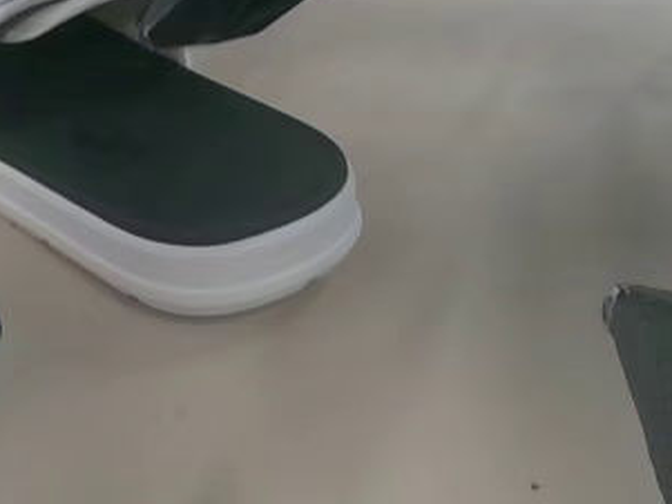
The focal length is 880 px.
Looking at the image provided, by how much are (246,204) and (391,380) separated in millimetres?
60

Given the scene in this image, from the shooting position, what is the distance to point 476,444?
0.212 m

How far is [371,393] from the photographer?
0.226 m

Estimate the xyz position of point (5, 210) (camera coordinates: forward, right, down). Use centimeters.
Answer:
(26.4, -10.2, -1.3)

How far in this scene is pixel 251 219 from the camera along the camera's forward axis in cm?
22.7

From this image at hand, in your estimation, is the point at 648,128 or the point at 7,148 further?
the point at 648,128

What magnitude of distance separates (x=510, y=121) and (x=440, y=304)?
0.119m

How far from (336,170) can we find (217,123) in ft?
0.153

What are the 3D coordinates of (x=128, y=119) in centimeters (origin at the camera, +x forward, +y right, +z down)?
(27.4, -6.6, -4.2)

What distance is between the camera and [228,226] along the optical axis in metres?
0.225

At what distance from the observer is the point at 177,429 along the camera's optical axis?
216 mm

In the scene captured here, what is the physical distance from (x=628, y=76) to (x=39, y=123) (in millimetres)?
246

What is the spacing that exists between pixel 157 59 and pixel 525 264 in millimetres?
145

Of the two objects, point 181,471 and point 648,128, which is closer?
point 181,471

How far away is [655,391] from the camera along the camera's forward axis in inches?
3.80

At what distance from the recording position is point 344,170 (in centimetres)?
24.9

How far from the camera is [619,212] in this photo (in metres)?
0.299

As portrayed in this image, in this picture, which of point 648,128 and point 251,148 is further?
point 648,128

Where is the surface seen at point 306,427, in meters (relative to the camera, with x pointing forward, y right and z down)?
(0.216, -0.007, 0.043)

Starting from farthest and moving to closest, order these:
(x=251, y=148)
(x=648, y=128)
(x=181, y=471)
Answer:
(x=648, y=128) → (x=251, y=148) → (x=181, y=471)

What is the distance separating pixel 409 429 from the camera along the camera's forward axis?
0.216m

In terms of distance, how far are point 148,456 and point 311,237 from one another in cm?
7.0

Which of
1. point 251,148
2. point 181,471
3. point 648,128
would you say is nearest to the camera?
point 181,471
